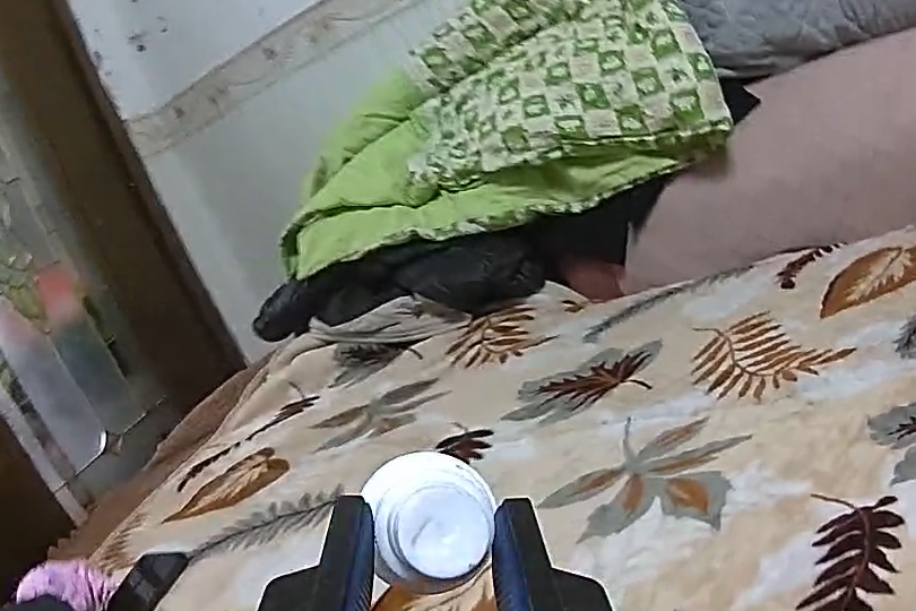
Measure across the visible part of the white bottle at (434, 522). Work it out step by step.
Actual span: about 2.6 cm
Endpoints: (422, 452), (447, 590)
Span in the image = sqrt((447 - 422)^2 + (590 - 452)^2) = 140 px
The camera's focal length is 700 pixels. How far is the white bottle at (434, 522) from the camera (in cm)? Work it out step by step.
Distance = focal length * actual span / span in the image = 700 * 2.6 / 140 = 13.0 cm
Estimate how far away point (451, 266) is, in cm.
94.0
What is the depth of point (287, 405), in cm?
98.0
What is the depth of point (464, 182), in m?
0.951
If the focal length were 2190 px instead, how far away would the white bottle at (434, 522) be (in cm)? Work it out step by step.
Distance = focal length * actual span / span in the image = 2190 * 2.6 / 140 = 40.7 cm
